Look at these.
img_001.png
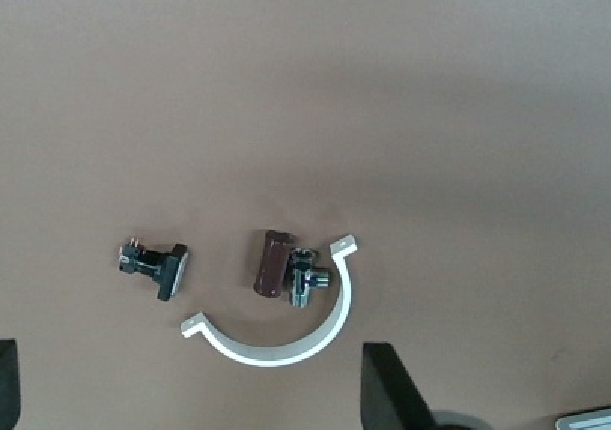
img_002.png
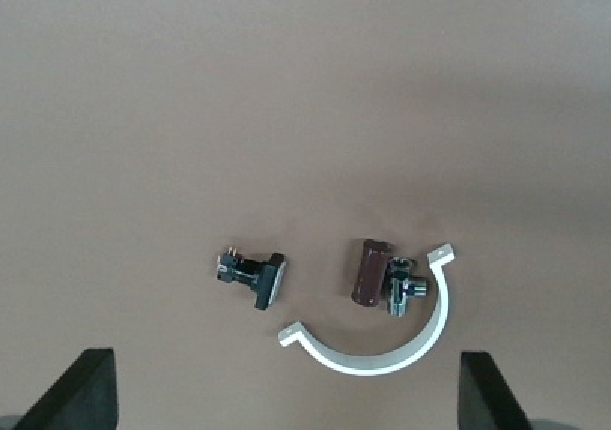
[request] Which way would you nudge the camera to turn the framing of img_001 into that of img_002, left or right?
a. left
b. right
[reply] a
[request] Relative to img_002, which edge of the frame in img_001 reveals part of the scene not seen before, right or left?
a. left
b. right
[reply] b
